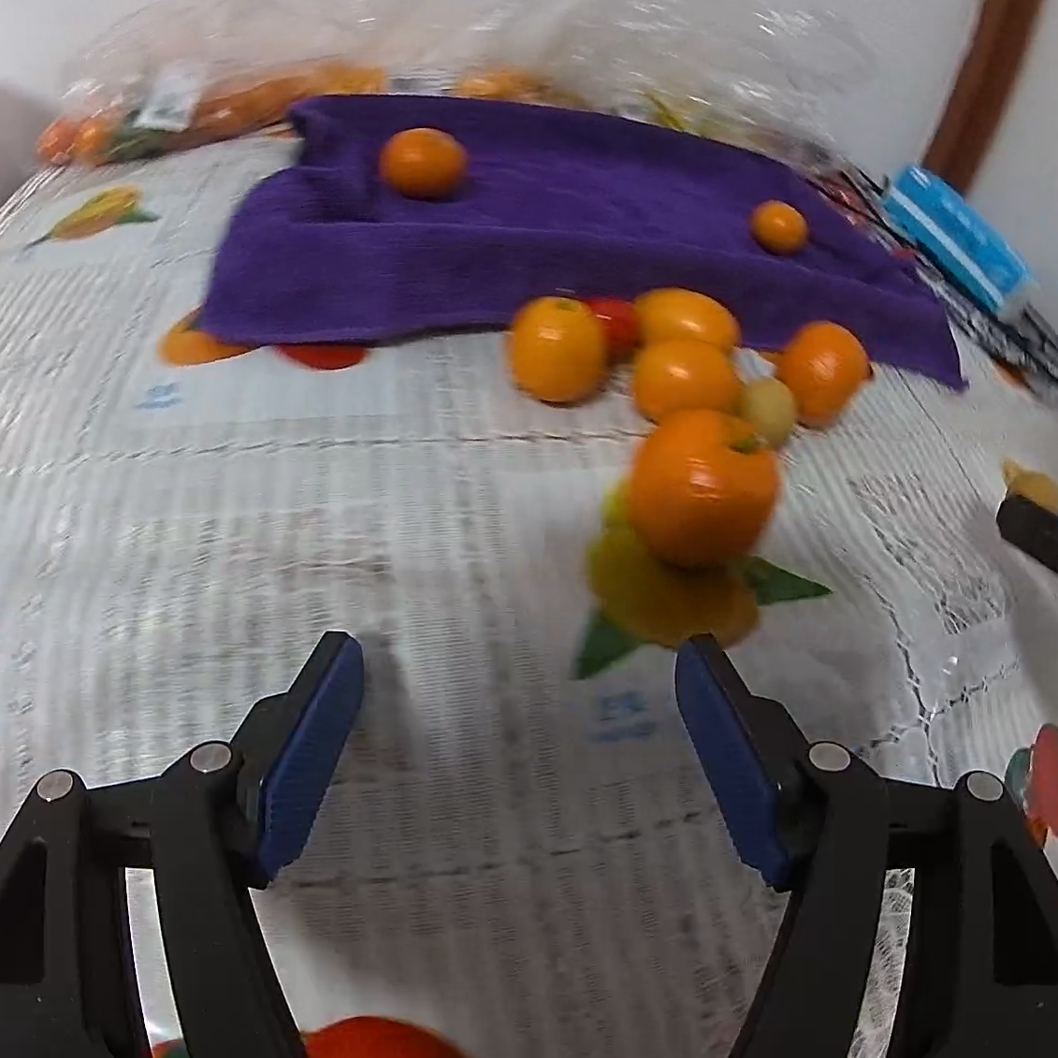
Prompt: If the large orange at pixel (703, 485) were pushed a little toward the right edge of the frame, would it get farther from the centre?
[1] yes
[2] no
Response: [1] yes

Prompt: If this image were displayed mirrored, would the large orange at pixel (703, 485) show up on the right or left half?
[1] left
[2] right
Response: [1] left

